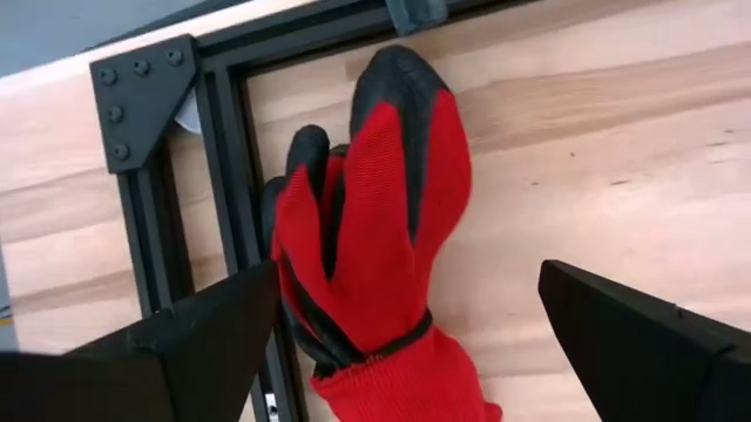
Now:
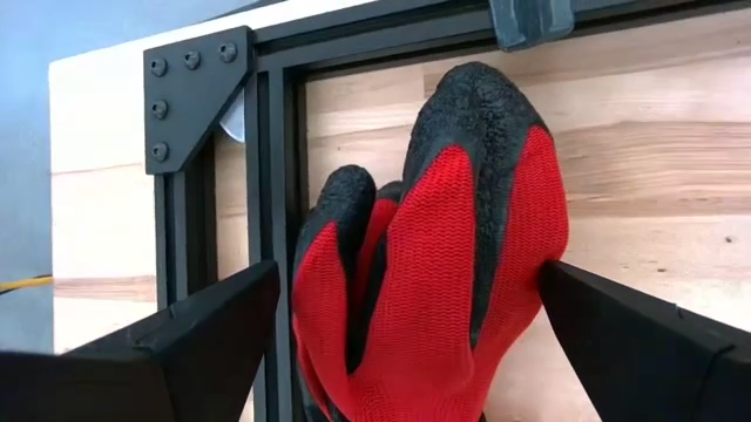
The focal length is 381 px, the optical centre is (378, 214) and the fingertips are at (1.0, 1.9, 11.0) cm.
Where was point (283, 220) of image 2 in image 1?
[246, 196]
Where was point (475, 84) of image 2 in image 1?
[396, 60]
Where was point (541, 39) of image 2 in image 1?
[426, 26]
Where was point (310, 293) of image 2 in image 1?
[291, 224]
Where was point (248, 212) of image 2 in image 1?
[213, 194]
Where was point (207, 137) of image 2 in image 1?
[165, 134]
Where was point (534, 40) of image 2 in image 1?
[422, 27]
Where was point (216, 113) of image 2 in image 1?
[172, 110]
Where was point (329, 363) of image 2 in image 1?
[311, 274]
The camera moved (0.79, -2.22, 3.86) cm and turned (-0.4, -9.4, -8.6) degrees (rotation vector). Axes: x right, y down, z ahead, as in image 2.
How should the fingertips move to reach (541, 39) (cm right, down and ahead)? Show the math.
Same point in image 1: (426, 26)
Lens distortion: small
Without the rotation = (426, 26) rotated by (0.4, 9.4, 8.6) degrees = (521, 29)
Parallax in x = 521 - 541 = -20 px
Pixels from centre = 521 - 378 = 143 px
Depth = (focal length * move right - pixels from centre * move ahead) / parallax = (381 * 0.79 - 143 * 3.86) / (-20) = (300.99 - 551.98) / (-20) = -250.99 / (-20) = 12.5 cm
Right of the camera = (x - centre x) * depth / focal length = (541 - 378) * 12.5 / 381 = 5.3 cm
Down from the camera = (y - centre y) * depth / focal length = (39 - 214) * 12.5 / 381 = -5.7 cm
From the fingertips = (right, down, depth) - fingertips = (5.3, -5.7, 12.5) - (1.0, 1.9, 11.0) = (4.3, -7.6, 1.5) cm
Would closing now pinch that exact spot? no
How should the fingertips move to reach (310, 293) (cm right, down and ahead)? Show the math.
Same point in image 1: (291, 224)
Lens distortion: small
Without the rotation = (291, 224) rotated by (0.4, 9.4, 8.6) degrees = (354, 213)
Parallax in y = 213 - 293 = -80 px
Pixels from centre = 213 - 214 = -1 px
Depth = (focal length * move down - pixels from centre * move ahead) / parallax = (381 * (-2.22) - (-1) * 3.86) / (-80) = (-845.82 - (-3.86)) / (-80) = -841.96 / (-80) = 10.5 cm
Right of the camera = (x - centre x) * depth / focal length = (310 - 378) * 10.5 / 381 = -1.9 cm
Down from the camera = (y - centre y) * depth / focal length = (293 - 214) * 10.5 / 381 = 2.2 cm
From the fingertips = (right, down, depth) - fingertips = (-1.9, 2.2, 10.5) - (1.0, 1.9, 11.0) = (-2.9, 0.3, -0.5) cm
Would closing now pinch that exact spot? maybe
